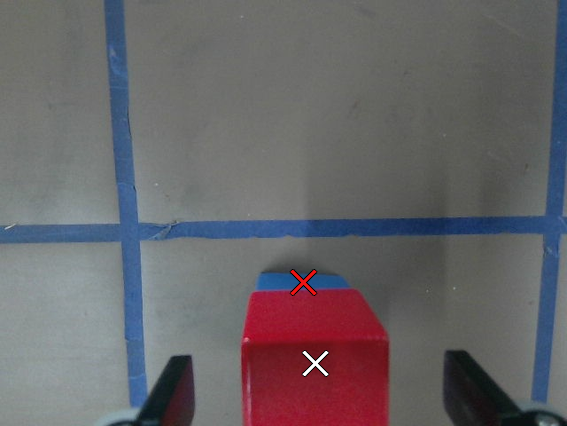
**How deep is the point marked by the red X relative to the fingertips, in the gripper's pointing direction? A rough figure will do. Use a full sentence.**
For the fingertips to be even with the point marked by the red X, the arm must advance 6 cm.

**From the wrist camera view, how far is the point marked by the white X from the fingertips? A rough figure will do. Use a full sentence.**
The straight-line distance between the gripper tips and the point marked by the white X is 2 cm.

